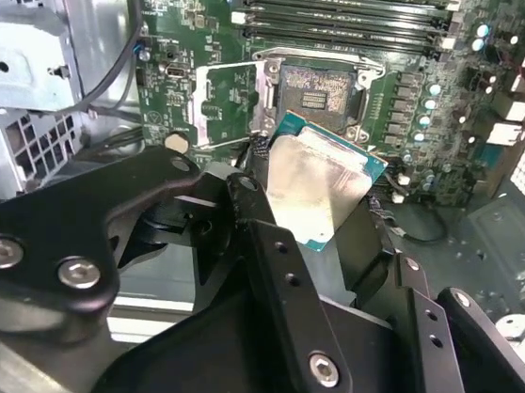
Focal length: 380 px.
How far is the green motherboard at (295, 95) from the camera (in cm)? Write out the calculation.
Real span: about 28.8 cm
Opposite edges: (139, 95), (497, 95)
Apparent span = 497 - 139 = 358 px
Depth = focal length * real span / apparent span = 380 * 28.8 / 358 = 30.6 cm
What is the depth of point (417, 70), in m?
0.288
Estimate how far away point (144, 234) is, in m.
0.100
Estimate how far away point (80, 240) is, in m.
0.066
